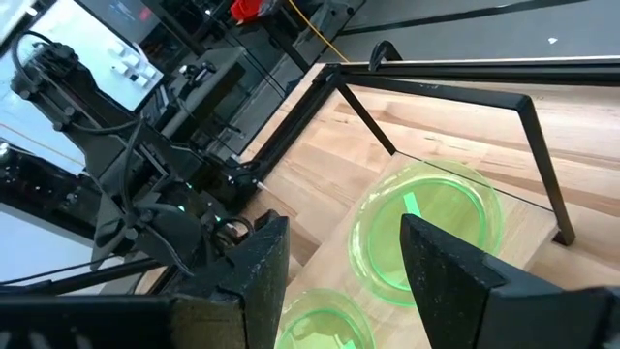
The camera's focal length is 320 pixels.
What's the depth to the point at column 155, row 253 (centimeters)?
About 33.1 cm.

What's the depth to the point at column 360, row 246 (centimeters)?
About 34.4 cm.

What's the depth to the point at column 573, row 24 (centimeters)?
About 146.2 cm.

